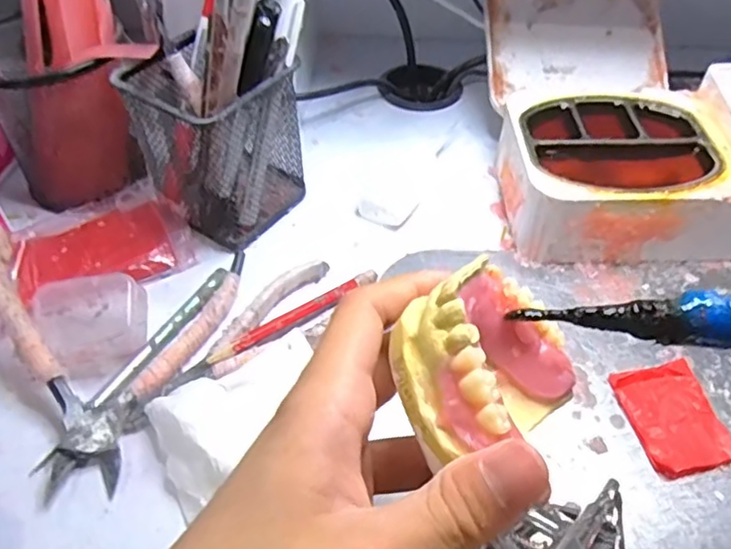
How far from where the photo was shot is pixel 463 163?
0.44 metres

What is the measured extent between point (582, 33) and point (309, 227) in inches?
9.74

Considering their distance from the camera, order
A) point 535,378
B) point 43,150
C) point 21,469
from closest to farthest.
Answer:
point 535,378, point 21,469, point 43,150

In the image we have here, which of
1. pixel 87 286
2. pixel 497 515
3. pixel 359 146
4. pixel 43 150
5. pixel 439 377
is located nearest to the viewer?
pixel 497 515

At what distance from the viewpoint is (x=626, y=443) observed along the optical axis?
289 millimetres

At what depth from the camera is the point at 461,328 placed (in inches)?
7.02

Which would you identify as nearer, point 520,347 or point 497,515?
point 497,515

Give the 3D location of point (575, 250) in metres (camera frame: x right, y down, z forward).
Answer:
(0.123, -0.014, 0.363)

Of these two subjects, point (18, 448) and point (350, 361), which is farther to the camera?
point (18, 448)

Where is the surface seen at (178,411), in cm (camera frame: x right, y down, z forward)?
(-8.2, 6.0, 27.4)

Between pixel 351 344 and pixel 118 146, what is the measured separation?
0.28 m

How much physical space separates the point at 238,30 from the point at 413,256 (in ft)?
0.53

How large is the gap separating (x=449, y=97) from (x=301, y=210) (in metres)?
0.17

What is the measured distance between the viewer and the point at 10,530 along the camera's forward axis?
0.877ft

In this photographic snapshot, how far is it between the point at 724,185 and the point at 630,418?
14.4 cm

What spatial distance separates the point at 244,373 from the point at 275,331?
0.096 ft

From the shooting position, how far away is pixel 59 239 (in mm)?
378

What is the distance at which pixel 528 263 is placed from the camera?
0.37m

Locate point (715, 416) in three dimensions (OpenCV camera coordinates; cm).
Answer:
(16.6, 6.7, 29.2)

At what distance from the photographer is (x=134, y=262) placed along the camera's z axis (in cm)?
35.8

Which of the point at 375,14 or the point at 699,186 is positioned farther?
the point at 375,14

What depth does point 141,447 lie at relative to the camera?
0.29m

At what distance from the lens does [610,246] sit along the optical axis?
35.8 cm
